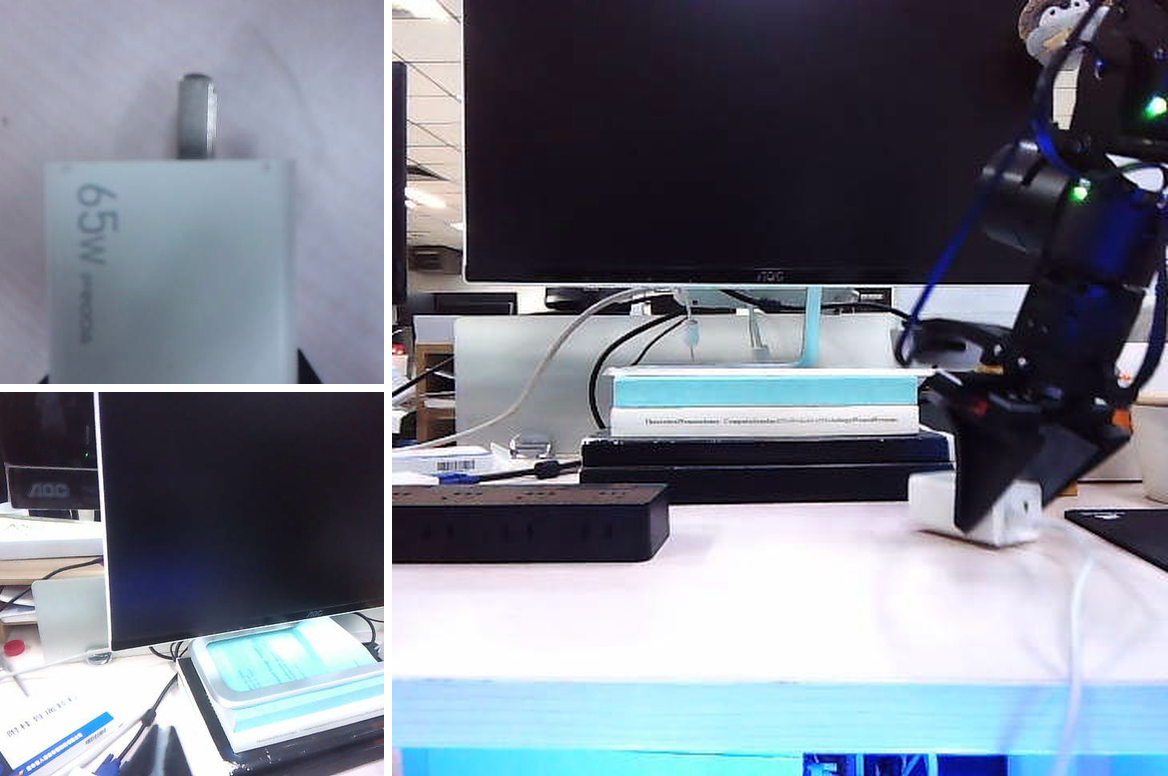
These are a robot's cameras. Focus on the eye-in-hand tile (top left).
For pixel 121,265 and pixel 25,248, whose distance to the camera is larger?
Answer: pixel 25,248
Of pixel 347,69 and the charger seen at 170,295, which one is farther from the camera?
Answer: pixel 347,69
Which one is farther, camera-wise: pixel 267,123 or pixel 196,380?
Answer: pixel 267,123
Measure pixel 347,69 to pixel 250,136, straight line. Answer in inches. A rough figure will do. Number only.
Answer: 1
Would you say pixel 5,254 sits under 9.4 in away from the camera?
Answer: yep
depth of pixel 250,136
Answer in inches. A rough figure will do. Number only.
Answer: 4
